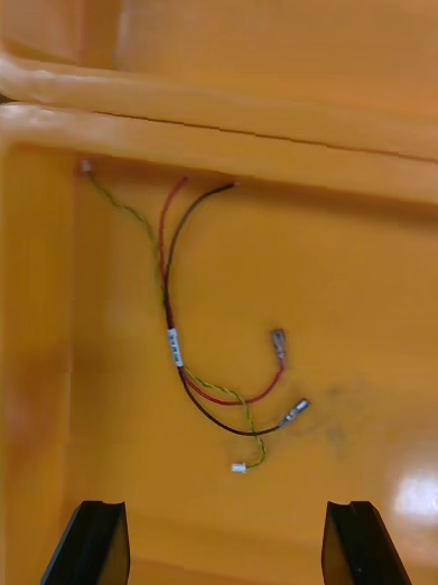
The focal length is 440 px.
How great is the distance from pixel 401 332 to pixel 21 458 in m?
0.218

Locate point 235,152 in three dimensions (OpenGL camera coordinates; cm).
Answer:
(0.6, 5.3, -16.9)

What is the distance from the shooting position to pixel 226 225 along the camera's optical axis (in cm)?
24.0

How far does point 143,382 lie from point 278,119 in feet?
0.567

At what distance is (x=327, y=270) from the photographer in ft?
0.789

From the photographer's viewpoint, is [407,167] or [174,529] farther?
[174,529]

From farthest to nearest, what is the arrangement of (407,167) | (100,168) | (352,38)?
(100,168) → (352,38) → (407,167)

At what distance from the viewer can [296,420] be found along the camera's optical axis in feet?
0.870

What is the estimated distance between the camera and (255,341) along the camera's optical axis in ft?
0.836

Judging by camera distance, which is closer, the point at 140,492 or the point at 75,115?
the point at 75,115

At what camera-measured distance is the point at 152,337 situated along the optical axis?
262mm

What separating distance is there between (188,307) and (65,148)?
11.1 centimetres

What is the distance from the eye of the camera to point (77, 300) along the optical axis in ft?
0.857

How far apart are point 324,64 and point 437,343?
0.159 meters

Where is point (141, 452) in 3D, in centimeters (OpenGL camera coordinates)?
(-5.0, -10.3, -28.3)

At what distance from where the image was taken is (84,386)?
275 mm

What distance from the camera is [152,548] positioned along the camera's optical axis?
0.991ft

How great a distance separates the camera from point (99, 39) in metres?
0.224

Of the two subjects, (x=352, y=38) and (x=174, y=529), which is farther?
(x=174, y=529)

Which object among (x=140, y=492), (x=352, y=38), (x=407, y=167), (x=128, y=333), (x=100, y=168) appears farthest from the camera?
(x=140, y=492)

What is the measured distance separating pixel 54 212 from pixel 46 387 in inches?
3.89

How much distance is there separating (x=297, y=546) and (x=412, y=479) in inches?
3.51

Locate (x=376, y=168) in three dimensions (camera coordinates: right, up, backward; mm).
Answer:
(59, 46, -165)
